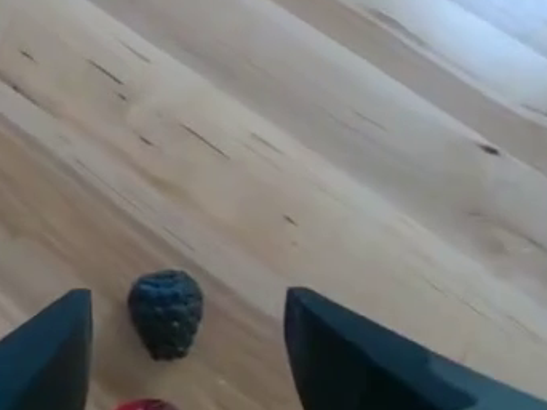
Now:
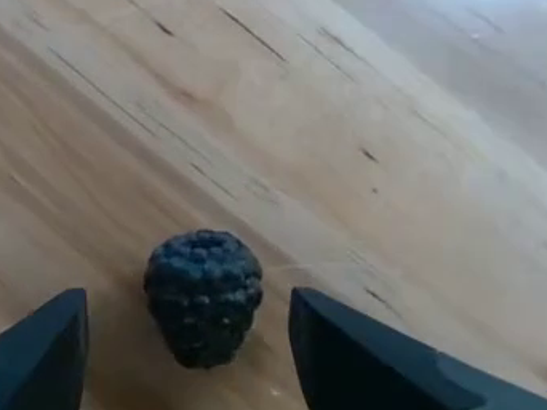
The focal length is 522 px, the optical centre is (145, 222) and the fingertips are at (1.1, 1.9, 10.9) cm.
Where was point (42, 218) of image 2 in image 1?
[67, 263]
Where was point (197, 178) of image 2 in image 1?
[167, 236]
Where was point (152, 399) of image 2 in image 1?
[134, 382]
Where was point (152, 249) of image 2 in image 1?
[132, 282]
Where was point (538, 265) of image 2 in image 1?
[418, 293]
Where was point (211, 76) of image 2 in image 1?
[177, 169]
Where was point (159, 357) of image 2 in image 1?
[138, 354]
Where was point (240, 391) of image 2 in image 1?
[194, 378]
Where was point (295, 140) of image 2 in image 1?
[236, 210]
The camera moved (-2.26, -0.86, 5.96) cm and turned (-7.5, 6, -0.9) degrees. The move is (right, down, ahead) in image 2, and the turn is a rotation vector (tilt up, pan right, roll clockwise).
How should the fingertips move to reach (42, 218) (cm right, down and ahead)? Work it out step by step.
Match in image 1: (67, 263)
Lens distortion: small
Corrected for the turn = (67, 263) rotated by (7.5, -6, 0.9) degrees = (10, 193)
Parallax in x = 10 - 42 = -32 px
Pixels from centre = 10 - 145 = -135 px
Depth = (focal length × move right - pixels from centre × move ahead) / parallax = (522 × (-2.26) - (-135) × 5.96) / (-32) = (-1179.72 - (-804.6)) / (-32) = -375.12 / (-32) = 11.7 cm
Right of the camera = (x - centre x) × depth / focal length = (42 - 145) × 11.7 / 522 = -2.3 cm
Down from the camera = (y - centre y) × depth / focal length = (218 - 222) × 11.7 / 522 = -0.1 cm
Offset = (right, down, depth) - fingertips = (-2.3, -0.1, 11.7) - (1.1, 1.9, 10.9) = (-3.4, -2.0, 0.8) cm
If I closed now, would that point be between the fingertips? maybe
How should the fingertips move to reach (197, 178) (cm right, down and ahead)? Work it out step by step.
Match in image 1: (167, 236)
Lens distortion: small
Corrected for the turn = (167, 236) rotated by (7.5, -6, 0.9) degrees = (112, 167)
Parallax in x = 112 - 197 = -85 px
Pixels from centre = 112 - 145 = -33 px
Depth = (focal length × move right - pixels from centre × move ahead) / parallax = (522 × (-2.26) - (-33) × 5.96) / (-85) = (-1179.72 - (-196.68)) / (-85) = -983.04 / (-85) = 11.6 cm
Right of the camera = (x - centre x) × depth / focal length = (197 - 145) × 11.6 / 522 = 1.2 cm
Down from the camera = (y - centre y) × depth / focal length = (178 - 222) × 11.6 / 522 = -1.0 cm
Offset = (right, down, depth) - fingertips = (1.2, -1.0, 11.6) - (1.1, 1.9, 10.9) = (0.1, -2.9, 0.7) cm
If I closed now, would that point be between the fingertips? no
